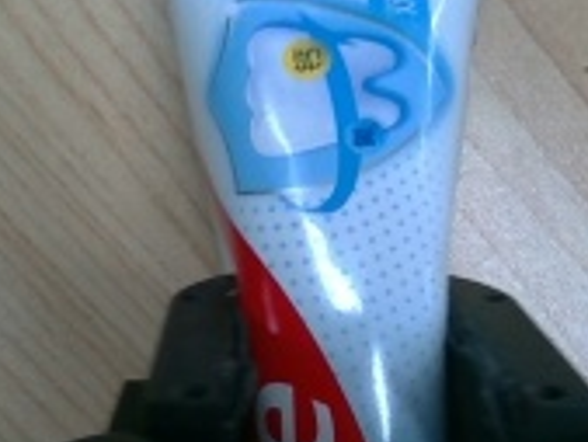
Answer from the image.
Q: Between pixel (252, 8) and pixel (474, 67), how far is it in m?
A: 0.052
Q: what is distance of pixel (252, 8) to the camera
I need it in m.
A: 0.088
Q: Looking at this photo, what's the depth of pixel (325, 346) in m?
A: 0.082
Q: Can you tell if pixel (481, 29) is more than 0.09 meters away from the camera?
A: yes
